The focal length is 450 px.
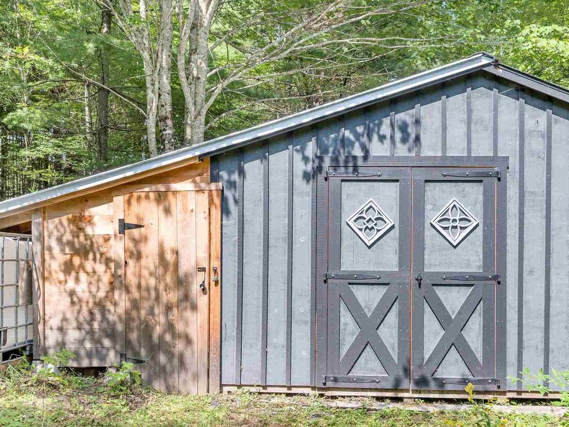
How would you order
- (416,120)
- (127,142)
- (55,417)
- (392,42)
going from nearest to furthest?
(55,417) → (416,120) → (392,42) → (127,142)

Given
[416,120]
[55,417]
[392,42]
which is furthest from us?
[392,42]

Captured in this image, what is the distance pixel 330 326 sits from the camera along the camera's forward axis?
15.4 feet

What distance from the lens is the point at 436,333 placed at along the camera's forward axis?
4526 mm

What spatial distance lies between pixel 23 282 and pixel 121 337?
1.54 meters

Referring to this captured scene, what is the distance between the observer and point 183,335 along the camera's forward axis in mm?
4903

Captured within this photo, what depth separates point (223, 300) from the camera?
16.1 feet

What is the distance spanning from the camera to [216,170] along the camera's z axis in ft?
16.4

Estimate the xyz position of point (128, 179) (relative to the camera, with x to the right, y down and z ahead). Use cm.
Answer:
(-169, -36, 513)

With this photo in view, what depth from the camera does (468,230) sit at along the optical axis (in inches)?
180

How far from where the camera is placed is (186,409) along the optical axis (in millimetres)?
4392

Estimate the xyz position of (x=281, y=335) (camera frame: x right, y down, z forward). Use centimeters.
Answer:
(-2, 130, 478)

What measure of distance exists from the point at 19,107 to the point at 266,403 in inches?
389

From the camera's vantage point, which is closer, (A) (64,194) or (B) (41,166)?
(A) (64,194)

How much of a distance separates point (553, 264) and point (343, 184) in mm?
2325

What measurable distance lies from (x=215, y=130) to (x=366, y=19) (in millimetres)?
4454

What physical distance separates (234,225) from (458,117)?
265 centimetres

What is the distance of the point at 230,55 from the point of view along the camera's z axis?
1164cm

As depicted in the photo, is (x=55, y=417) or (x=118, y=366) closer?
(x=55, y=417)

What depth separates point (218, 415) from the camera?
422 centimetres

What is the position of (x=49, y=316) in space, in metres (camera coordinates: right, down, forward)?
(-2.64, 1.18, 5.29)

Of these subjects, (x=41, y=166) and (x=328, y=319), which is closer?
(x=328, y=319)

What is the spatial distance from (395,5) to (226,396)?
711 centimetres
